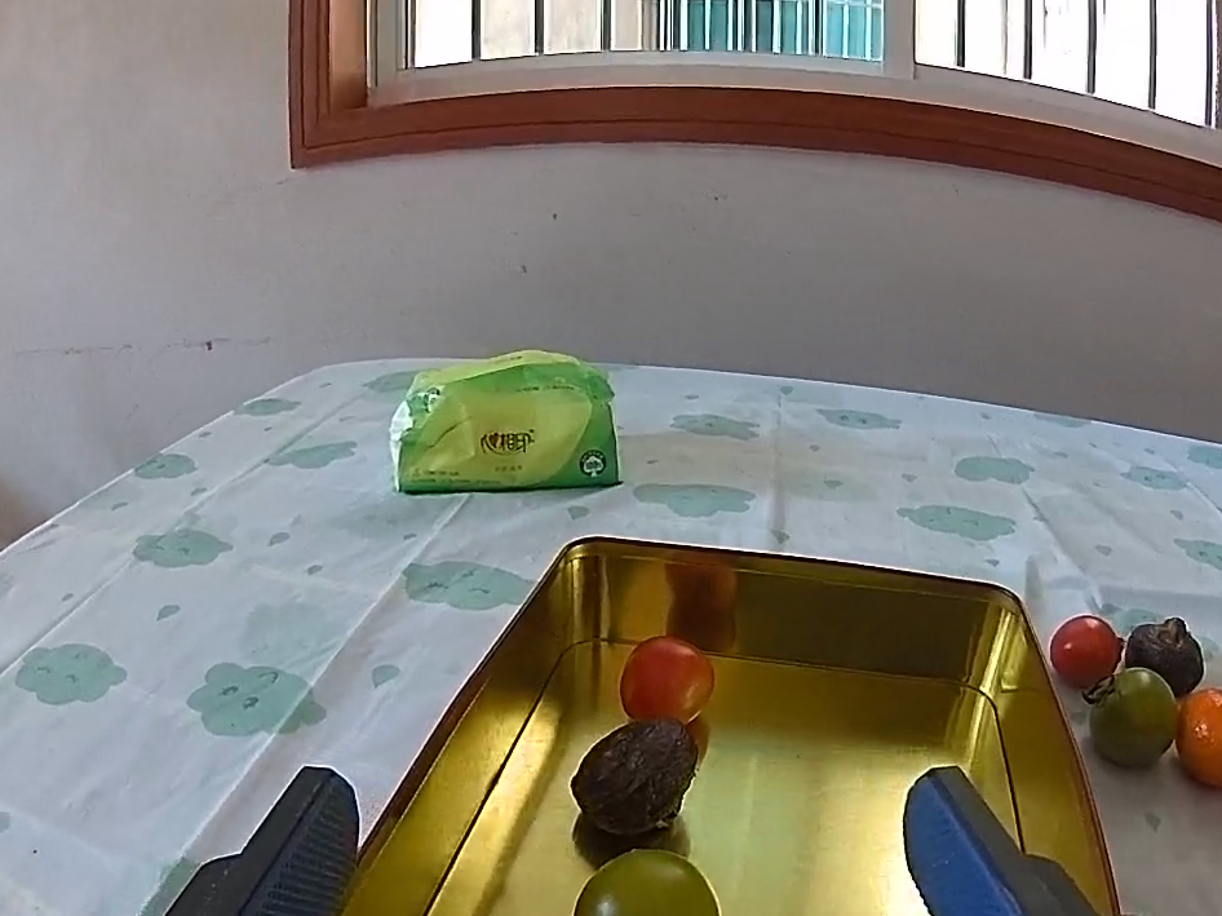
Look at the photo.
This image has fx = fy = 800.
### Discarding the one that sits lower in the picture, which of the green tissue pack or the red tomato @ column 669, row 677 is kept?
The green tissue pack

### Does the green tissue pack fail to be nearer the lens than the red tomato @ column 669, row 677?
Yes

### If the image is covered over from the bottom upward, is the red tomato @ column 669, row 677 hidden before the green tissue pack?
Yes

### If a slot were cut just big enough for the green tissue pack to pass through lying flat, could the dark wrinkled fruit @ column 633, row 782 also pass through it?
Yes

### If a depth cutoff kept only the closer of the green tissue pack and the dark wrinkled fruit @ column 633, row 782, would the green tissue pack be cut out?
Yes

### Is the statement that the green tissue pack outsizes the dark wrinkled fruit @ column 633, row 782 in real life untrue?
No

